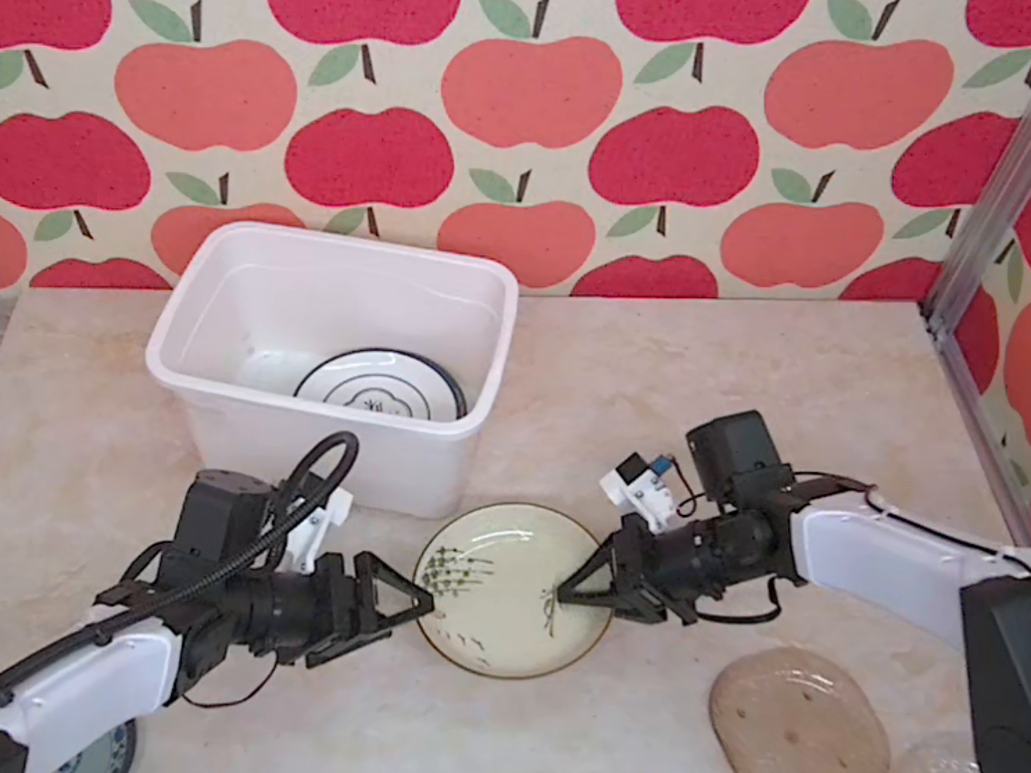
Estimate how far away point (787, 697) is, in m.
0.93
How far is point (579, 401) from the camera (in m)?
1.15
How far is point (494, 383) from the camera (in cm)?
92.8
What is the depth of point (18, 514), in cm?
105.3
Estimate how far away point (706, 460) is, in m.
0.82
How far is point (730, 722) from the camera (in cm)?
90.6
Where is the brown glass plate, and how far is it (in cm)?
(795, 726), 90.8 cm
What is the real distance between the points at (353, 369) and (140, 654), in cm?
53.0
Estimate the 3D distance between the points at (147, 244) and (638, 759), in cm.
78.0
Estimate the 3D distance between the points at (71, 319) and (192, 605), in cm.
65.0
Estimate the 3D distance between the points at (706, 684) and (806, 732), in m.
0.09
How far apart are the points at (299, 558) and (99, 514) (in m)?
0.34
